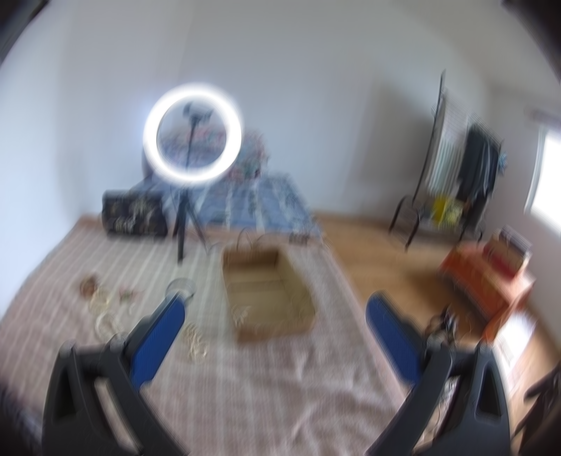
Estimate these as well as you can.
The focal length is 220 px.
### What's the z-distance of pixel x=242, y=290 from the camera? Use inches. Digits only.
19.9

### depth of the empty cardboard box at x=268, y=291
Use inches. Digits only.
20.5

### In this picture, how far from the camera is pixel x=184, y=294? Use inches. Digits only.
18.1

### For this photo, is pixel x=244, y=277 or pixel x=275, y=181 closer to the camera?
pixel x=244, y=277

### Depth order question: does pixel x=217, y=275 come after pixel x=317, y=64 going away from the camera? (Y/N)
N.

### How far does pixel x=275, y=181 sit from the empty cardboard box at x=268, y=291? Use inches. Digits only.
45.8

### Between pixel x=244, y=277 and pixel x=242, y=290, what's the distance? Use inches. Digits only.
1.9

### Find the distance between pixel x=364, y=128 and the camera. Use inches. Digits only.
64.5

